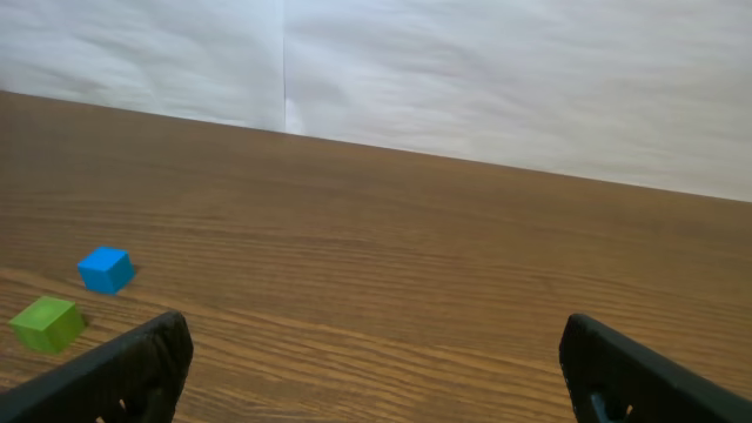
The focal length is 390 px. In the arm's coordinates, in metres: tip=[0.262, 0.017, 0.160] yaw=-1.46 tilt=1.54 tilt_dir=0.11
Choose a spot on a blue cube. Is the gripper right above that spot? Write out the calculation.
Blue cube: pixel (106, 269)
Going straight down, the gripper lands: below the image
Gap right in the image ≈ -0.209 m
Gap up in the image ≈ 0.171 m
Image right, in the arm's axes = (cos(yaw), sin(yaw)) = (cos(-1.46), sin(-1.46)) = (0.111, -0.994)
Image up, in the arm's axes = (-sin(yaw), cos(yaw)) = (0.994, 0.111)
Move = gap right * image right + gap up * image up = -0.209 * (0.111, -0.994) + 0.171 * (0.994, 0.111) = (0.147, 0.227) m
Goal = tip + move = (0.262, 0.017) + (0.147, 0.227) = (0.409, 0.244) m
Distance to move = sqrt(0.147^2 + 0.227^2) = 0.270 m
Lined up (within 0.02 m)? 0.270 >= 0.02, so no
